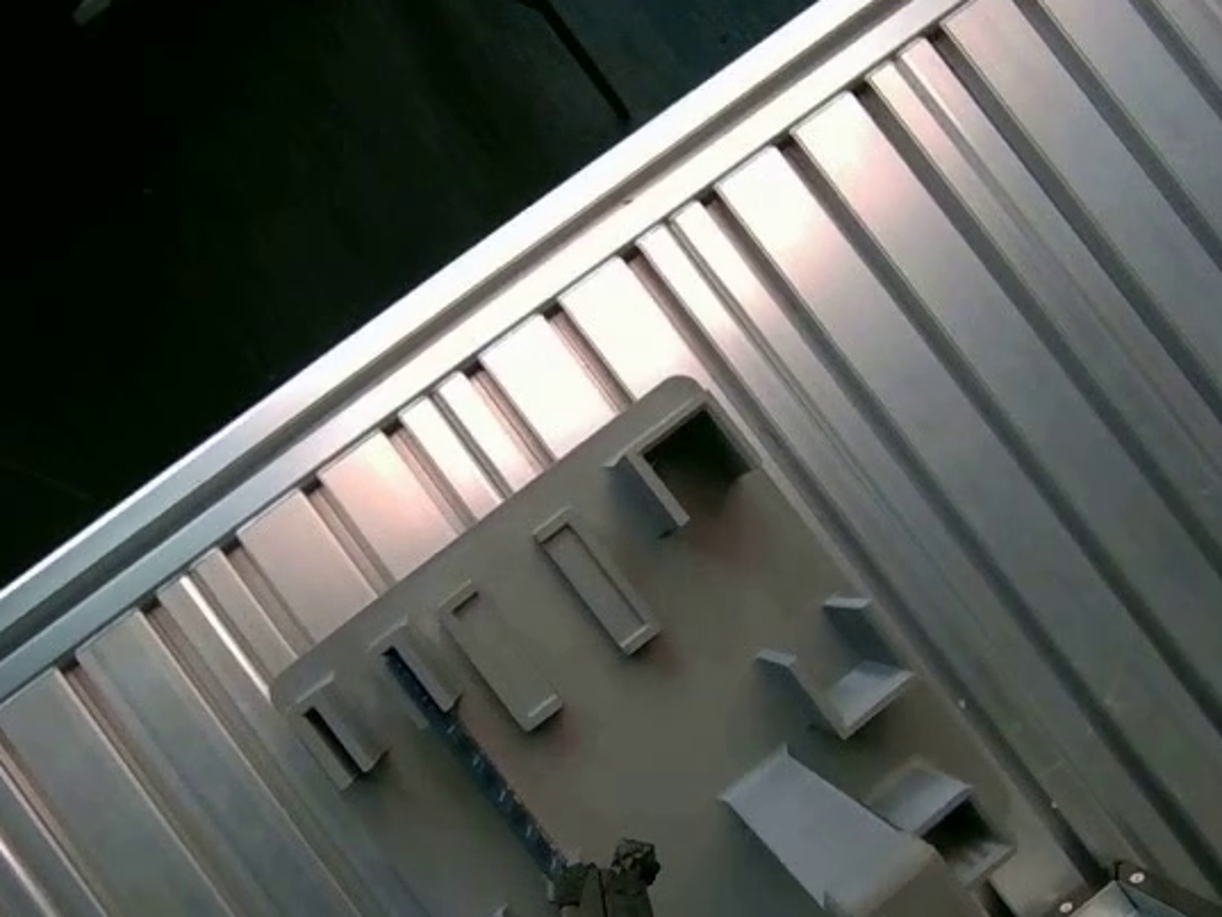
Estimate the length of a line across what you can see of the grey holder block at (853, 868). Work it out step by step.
Real size ≈ 2.6 cm
Edges: (818, 900), (895, 831)
Size in pixels = sqrt((895 - 818)^2 + (900 - 831)^2) = 103 px
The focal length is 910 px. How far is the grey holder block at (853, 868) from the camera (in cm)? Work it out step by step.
Depth = focal length * real size / size in pixels = 910 * 2.6 / 103 = 23.0 cm
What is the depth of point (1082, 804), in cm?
35.9
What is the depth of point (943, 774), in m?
0.334
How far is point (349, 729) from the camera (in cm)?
32.7
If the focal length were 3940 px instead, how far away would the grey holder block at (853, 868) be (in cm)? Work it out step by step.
Depth = focal length * real size / size in pixels = 3940 * 2.6 / 103 = 99.5 cm
